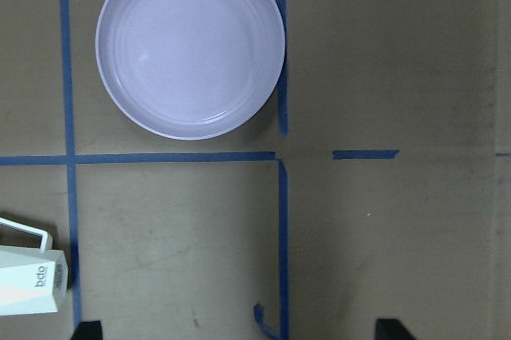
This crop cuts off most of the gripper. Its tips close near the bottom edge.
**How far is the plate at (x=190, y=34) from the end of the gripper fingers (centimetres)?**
Roughly 38.7 centimetres.

